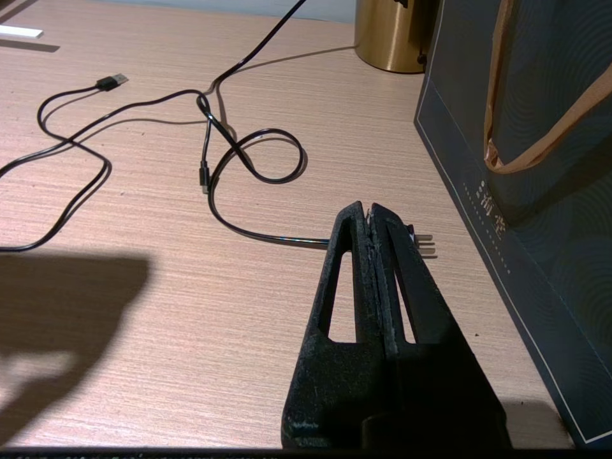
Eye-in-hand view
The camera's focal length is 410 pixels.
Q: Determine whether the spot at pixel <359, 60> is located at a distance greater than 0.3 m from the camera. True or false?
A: True
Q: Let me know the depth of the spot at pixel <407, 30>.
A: I'd say 47.4 cm.
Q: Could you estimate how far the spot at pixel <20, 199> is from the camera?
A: The depth is 38.5 cm.
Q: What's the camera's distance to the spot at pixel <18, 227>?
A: About 36.6 cm.
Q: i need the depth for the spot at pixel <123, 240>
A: I'd say 35.5 cm.
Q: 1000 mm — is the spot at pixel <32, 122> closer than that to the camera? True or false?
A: True
